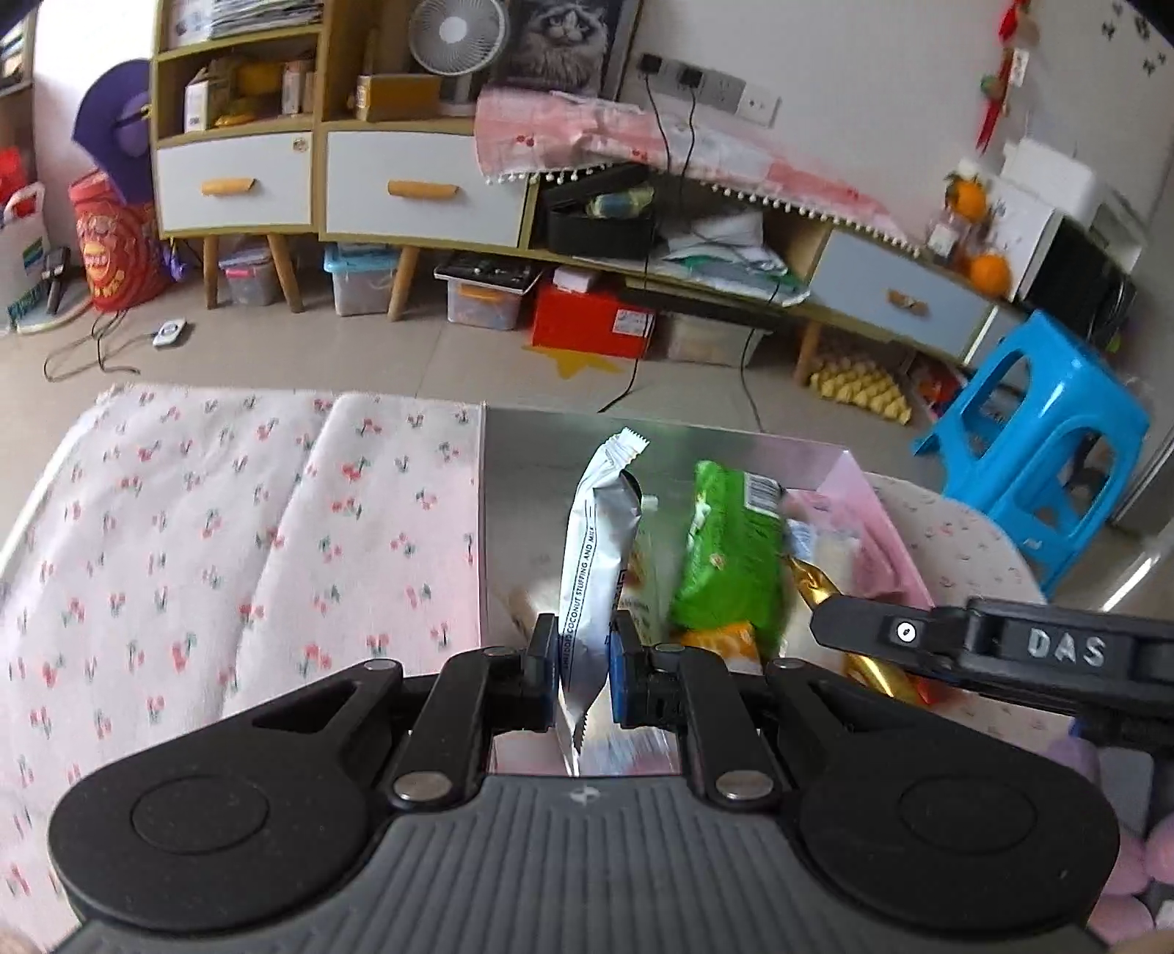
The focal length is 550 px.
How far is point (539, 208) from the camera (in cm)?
86.1
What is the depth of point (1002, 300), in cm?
91.9
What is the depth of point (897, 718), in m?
0.070
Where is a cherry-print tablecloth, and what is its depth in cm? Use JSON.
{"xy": [219, 558], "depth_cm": 24.3}
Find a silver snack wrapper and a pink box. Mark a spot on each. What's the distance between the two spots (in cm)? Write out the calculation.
Silver snack wrapper: at (594, 558), depth: about 12.3 cm
Pink box: at (892, 536), depth: about 30.6 cm
Offset across the image: about 19.4 cm
Depth offset = 30.6 - 12.3 = 18.3 cm
Distance = sqrt(offset across the image^2 + depth offset^2) = sqrt(19.4^2 + 18.3^2) = 26.7 cm
